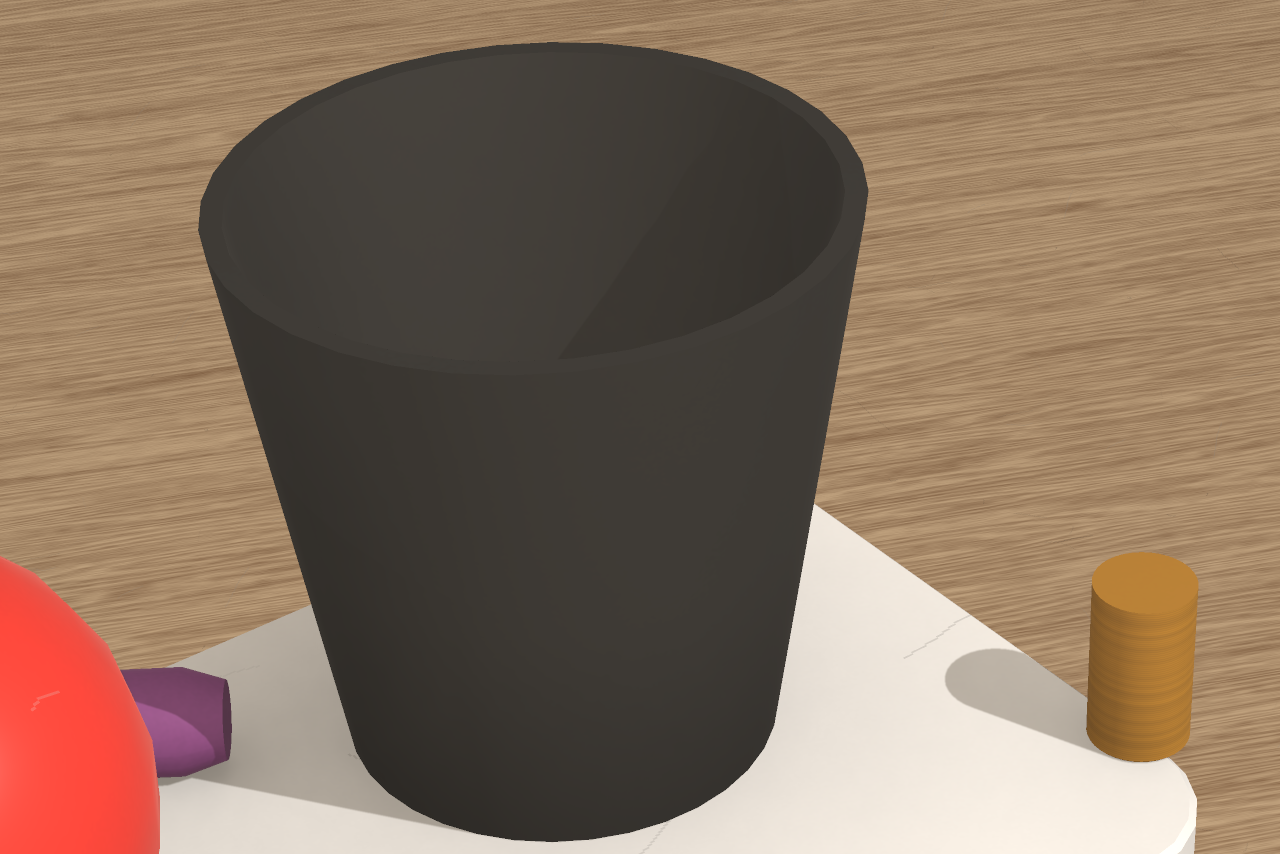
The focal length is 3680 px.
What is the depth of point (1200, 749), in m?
2.443
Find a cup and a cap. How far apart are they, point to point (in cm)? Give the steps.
Cup: pixel (557, 504), depth ≈ 45.1 cm
Cap: pixel (1141, 656), depth ≈ 49.2 cm
Gap across the image ≈ 8.0 cm
Depth gap = 49.2 - 45.1 = 4.1 cm
Total distance = √(gap across the image² + depth gap²) = √(8.0² + 4.1²) = 9.0 cm
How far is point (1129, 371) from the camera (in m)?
2.836
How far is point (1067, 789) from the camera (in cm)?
49.8
